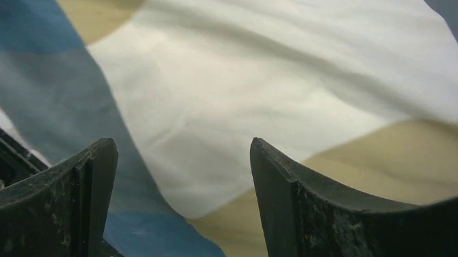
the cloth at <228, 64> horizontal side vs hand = right
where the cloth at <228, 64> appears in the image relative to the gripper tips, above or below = above
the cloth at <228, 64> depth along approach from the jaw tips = 0.056 m
